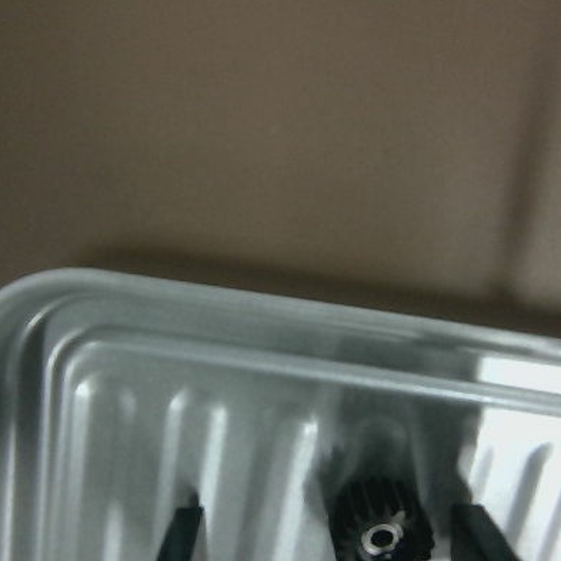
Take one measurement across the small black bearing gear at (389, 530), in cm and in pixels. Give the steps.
Actual size: about 2.1 cm
Edges: (332, 543), (427, 522)
Size in the image = sqrt((427 - 332)^2 + (543 - 522)^2) = 97 px
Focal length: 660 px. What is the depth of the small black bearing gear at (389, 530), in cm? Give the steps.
Depth = focal length * actual size / size in the image = 660 * 2.1 / 97 = 14.3 cm
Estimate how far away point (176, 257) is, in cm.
13.6
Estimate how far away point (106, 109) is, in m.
0.128
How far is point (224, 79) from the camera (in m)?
0.127
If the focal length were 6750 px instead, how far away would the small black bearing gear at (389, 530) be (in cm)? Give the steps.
Depth = focal length * actual size / size in the image = 6750 * 2.1 / 97 = 146.1 cm
